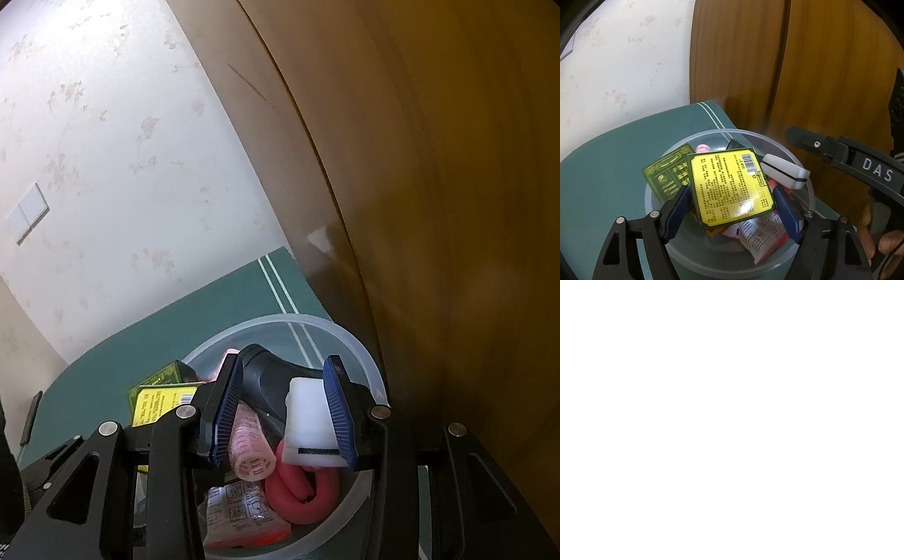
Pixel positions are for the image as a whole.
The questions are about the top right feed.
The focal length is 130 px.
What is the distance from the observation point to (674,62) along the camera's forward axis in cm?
40.2

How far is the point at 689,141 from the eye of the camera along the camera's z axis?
0.655 ft

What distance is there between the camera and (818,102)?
6.72 inches

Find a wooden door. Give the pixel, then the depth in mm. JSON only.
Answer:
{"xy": [828, 75], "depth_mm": 137}

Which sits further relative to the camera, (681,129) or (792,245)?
(681,129)

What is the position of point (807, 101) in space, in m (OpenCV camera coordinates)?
(0.120, -0.082, 0.185)

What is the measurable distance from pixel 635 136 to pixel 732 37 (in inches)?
11.70

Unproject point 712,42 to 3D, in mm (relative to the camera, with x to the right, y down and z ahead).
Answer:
(-60, -306, 281)

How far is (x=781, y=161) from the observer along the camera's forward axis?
132mm

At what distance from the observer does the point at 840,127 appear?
0.156m

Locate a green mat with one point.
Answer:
(613, 161)

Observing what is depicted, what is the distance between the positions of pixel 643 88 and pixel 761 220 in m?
0.554

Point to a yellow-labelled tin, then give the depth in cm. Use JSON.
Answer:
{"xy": [729, 184], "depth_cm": 9.7}

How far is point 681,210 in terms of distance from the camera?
0.268 feet

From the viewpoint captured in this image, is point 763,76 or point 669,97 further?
point 669,97

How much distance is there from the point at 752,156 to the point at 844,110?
0.537 ft

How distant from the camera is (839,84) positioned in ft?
0.425

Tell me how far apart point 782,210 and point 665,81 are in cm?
56.4

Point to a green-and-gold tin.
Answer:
[665,172]

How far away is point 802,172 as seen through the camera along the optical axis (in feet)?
0.405

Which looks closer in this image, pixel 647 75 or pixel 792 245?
pixel 792 245
